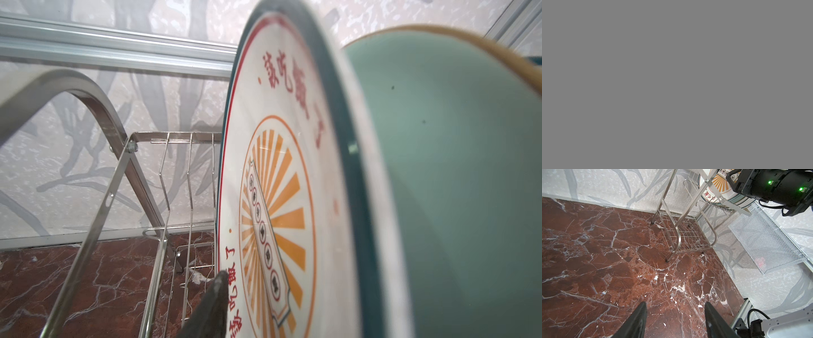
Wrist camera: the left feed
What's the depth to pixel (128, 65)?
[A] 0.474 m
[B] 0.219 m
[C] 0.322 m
B
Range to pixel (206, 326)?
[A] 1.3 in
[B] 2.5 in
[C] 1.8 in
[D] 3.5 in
B
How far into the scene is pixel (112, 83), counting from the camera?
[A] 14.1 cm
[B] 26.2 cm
B
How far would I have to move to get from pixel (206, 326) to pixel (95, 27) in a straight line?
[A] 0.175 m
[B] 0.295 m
B
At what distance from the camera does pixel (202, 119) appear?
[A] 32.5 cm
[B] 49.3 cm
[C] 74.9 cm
A
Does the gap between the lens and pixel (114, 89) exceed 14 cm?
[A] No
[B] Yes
B
